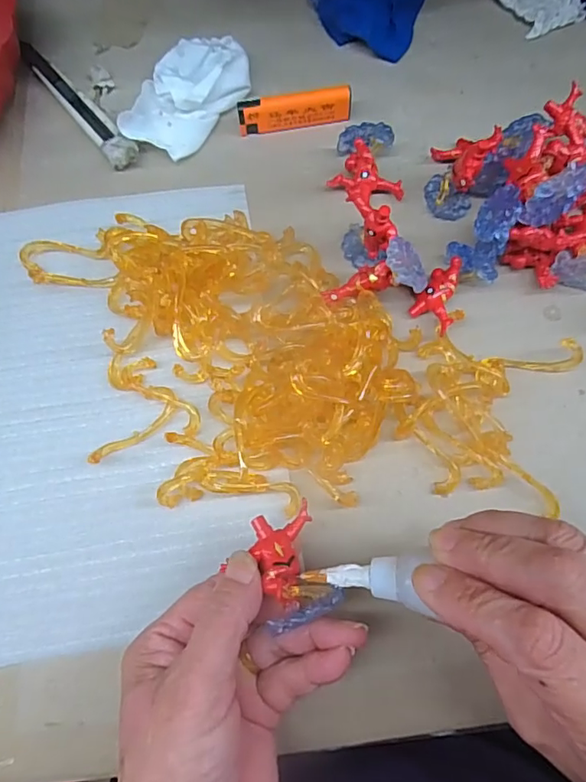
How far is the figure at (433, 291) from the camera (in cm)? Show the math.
Opposite edges: (455, 257), (421, 315)
True span across the view: about 4.1 cm
Apparent span = sqrt((455 - 421)^2 + (315 - 257)^2) = 67 px
Focal length: about 520 px
Distance from the camera = focal length * true span / apparent span = 520 * 4.1 / 67 = 31.8 cm
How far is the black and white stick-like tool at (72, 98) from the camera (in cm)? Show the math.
Opposite edges: (20, 51), (133, 163)
True span across the view: about 11.6 cm
Apparent span = sqrt((133 - 20)^2 + (163 - 51)^2) = 159 px
Distance from the camera = focal length * true span / apparent span = 520 * 11.6 / 159 = 37.9 cm
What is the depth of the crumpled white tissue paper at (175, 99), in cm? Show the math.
Opposite edges: (230, 36), (135, 140)
True span across the view: about 10.2 cm
Apparent span = sqrt((230 - 135)^2 + (140 - 36)^2) = 141 px
Distance from the camera = focal length * true span / apparent span = 520 * 10.2 / 141 = 37.6 cm
